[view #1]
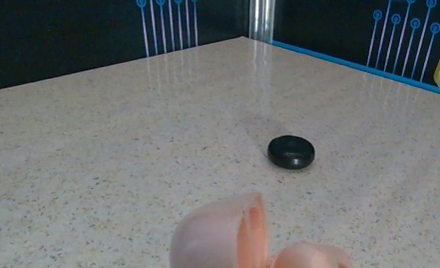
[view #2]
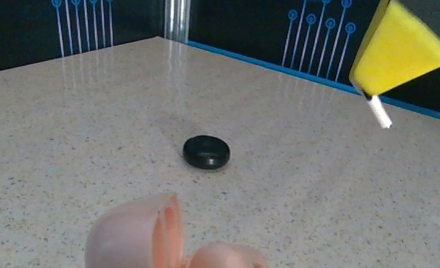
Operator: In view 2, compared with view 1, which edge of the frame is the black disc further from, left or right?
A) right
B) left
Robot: A
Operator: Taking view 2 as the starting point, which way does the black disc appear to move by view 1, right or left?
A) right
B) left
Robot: A
